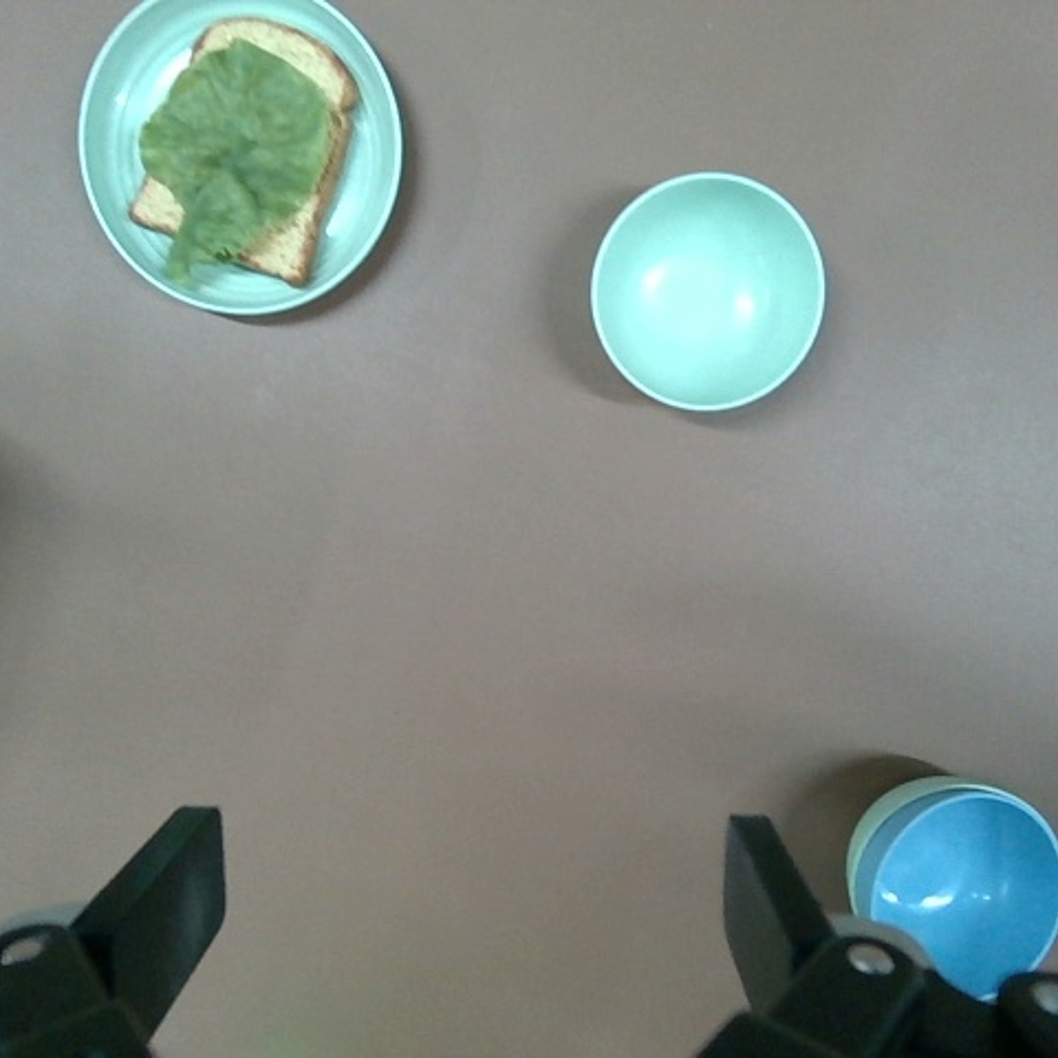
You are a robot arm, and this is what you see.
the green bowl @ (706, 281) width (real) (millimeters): 134
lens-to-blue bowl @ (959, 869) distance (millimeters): 572
